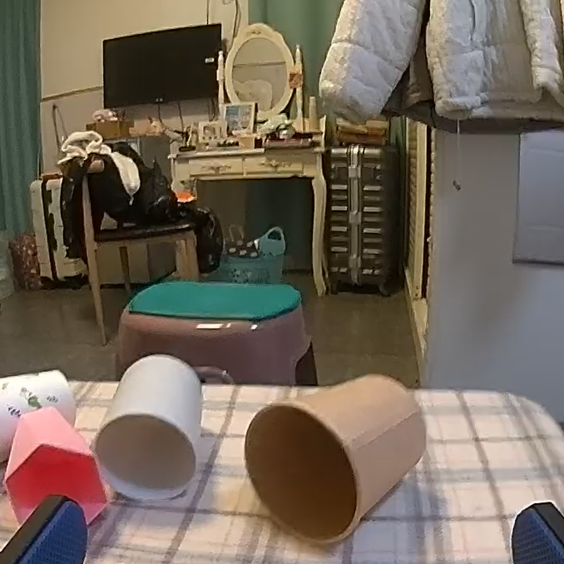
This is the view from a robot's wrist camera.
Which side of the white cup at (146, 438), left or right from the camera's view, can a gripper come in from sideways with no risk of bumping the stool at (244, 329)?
Left
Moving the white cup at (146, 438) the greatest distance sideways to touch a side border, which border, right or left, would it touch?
Right
